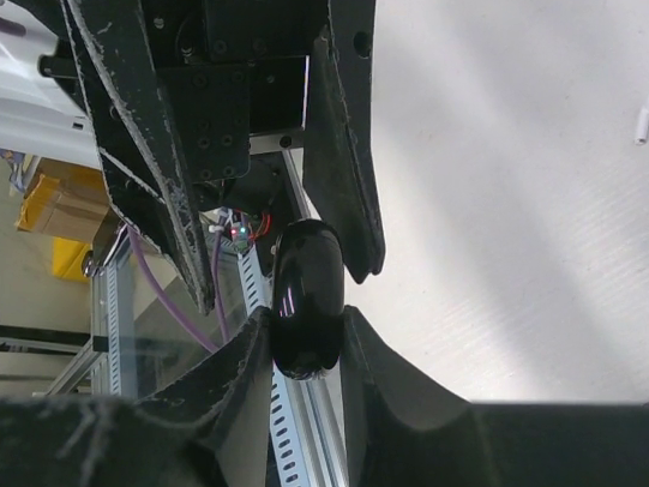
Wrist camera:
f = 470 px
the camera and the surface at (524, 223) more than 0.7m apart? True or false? false
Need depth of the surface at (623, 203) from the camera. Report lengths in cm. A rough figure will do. approximately 28cm
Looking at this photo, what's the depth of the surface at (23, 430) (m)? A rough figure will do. approximately 0.03m
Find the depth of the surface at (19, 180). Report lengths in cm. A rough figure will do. approximately 206cm
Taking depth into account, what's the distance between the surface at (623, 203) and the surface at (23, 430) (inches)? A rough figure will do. approximately 13in
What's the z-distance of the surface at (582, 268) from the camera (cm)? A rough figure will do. approximately 29cm
